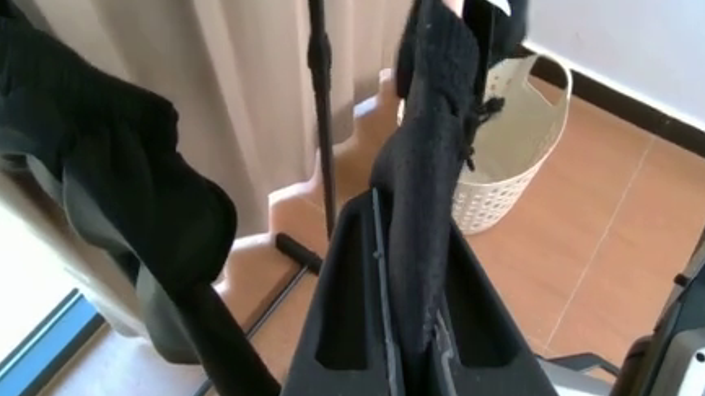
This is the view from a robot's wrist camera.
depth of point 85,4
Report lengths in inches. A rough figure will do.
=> ~28 inches
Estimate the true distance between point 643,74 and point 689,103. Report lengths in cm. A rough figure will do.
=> ~16 centimetres
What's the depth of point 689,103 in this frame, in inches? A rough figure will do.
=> ~62 inches
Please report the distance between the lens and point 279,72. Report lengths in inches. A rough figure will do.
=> ~46 inches
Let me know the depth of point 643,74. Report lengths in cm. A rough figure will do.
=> ~161 centimetres
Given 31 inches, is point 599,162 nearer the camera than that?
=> no
